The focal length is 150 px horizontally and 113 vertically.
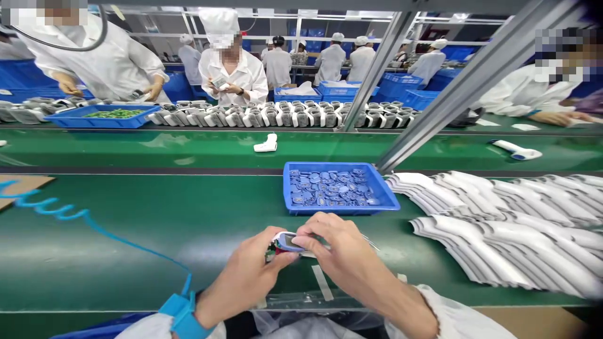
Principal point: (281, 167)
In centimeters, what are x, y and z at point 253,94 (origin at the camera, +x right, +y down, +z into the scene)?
(-19.7, -68.6, 104.1)

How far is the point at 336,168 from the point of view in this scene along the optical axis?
17.91 inches

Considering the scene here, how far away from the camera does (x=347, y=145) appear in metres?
0.818

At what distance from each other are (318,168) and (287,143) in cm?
45.6

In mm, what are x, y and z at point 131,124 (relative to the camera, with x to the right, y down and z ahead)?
(-687, -263, 669)

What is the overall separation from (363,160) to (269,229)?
0.876m

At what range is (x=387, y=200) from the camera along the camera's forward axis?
34.4 centimetres

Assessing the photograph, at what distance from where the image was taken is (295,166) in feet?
1.411

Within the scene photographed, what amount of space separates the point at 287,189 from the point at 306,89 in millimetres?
1923

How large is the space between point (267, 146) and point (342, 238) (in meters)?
0.453

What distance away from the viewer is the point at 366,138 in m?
0.811

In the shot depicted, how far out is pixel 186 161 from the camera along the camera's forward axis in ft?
4.586

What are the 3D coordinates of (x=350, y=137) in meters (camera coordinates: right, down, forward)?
(0.362, -0.206, 0.770)

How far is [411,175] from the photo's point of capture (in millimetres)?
395

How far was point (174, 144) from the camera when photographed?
50.78 inches

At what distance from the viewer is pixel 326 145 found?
87.9 centimetres
